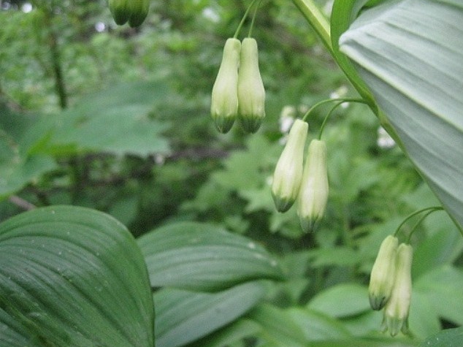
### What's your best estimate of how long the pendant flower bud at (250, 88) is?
2.0 cm

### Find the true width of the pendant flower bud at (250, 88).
0.5 cm

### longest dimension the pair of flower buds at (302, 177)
2.3 cm

